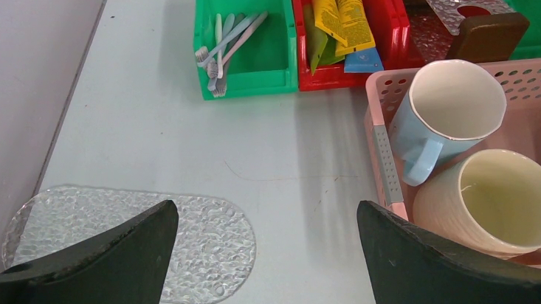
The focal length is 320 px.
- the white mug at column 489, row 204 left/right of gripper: Right.
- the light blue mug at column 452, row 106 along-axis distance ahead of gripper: 6.6 inches.
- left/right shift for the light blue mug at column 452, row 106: Right: 7.2 inches.
